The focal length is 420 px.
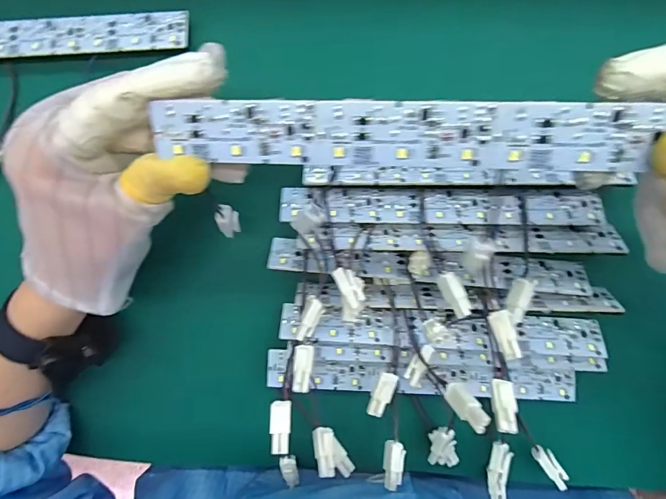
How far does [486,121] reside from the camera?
0.503ft

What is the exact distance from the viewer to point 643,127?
0.151 m

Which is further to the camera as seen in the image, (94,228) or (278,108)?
(94,228)

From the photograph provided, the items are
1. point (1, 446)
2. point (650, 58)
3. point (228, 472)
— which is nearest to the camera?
point (650, 58)

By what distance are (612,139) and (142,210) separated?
0.181 meters

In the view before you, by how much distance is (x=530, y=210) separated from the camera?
261 millimetres

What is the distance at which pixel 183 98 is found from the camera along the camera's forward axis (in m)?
0.157

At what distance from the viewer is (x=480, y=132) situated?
0.155 m

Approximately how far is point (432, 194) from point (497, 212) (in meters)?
0.040

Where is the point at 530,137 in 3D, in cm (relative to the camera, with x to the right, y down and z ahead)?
(7.0, -4.0, 15.5)

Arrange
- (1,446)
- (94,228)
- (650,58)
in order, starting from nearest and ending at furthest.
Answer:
(650,58), (94,228), (1,446)

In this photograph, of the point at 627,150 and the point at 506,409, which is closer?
the point at 627,150

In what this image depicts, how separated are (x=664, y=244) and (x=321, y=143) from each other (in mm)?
143

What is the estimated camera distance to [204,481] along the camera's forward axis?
1.028 feet

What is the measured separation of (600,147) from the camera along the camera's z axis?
15.5cm

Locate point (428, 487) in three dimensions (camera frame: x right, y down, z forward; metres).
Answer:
(0.063, 0.159, 0.287)

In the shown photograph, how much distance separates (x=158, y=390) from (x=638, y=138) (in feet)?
1.104

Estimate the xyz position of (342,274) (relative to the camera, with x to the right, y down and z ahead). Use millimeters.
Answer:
(5, 14, 237)

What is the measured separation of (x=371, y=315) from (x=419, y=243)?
0.055 metres

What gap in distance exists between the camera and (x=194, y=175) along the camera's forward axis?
160mm

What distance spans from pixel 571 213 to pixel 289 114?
19.1 cm

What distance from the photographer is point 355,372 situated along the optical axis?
0.898 feet

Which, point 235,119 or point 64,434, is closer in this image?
point 235,119
